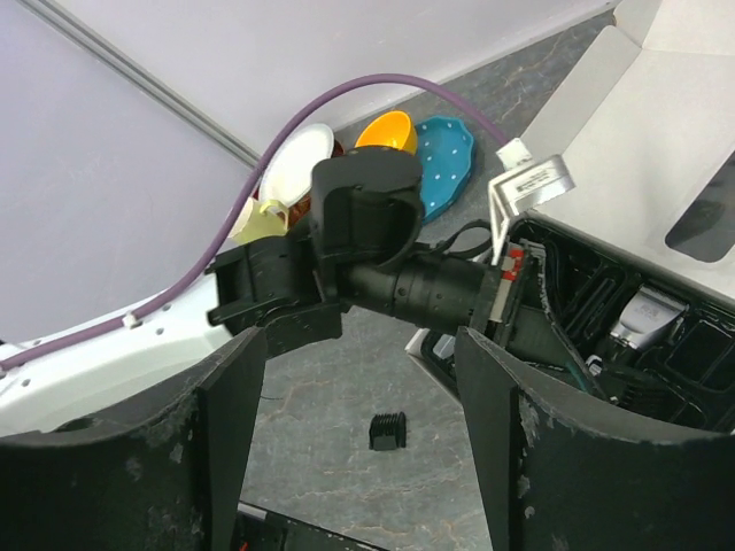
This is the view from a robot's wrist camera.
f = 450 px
depth of pixel 401,49 relative to pixel 601,83, how much more 296 mm
Check which of pixel 206,243 and pixel 301,463 is farther from the camera. pixel 206,243
Please determine whether pixel 196,70 is closer to the camera than pixel 224,144. (Y/N) Y
Find the real distance, not the image one, between pixel 206,243 and pixel 224,144. 245 mm
Is distance camera to pixel 619,362 smaller than 900 mm? (Y/N) Y
